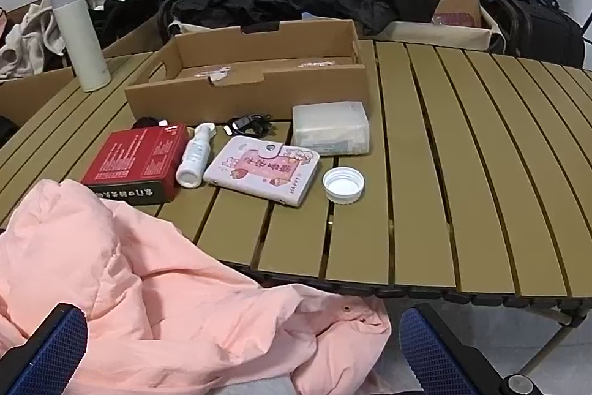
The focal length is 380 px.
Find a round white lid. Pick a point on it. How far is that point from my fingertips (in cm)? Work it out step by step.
Where the fingertips would meet: pixel (247, 298), depth ~ 12.9 cm
Round white lid: pixel (343, 185), depth ~ 35.5 cm
Forward = object depth - fingertip depth = 35.5 - 12.9 = 22.6 cm
Right of the fingertips ~ 9.5 cm
Down from the fingertips ~ -4.5 cm
Total distance = sqrt(forward**2 + right**2 + down**2) = sqrt(22.6**2 + 9.5**2 + (-4.5)**2) = 24.9 cm
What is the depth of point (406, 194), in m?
0.352
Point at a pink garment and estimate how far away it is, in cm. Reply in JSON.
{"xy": [177, 323], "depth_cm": 25.7}
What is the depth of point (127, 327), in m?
0.234
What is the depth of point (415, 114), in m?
0.451
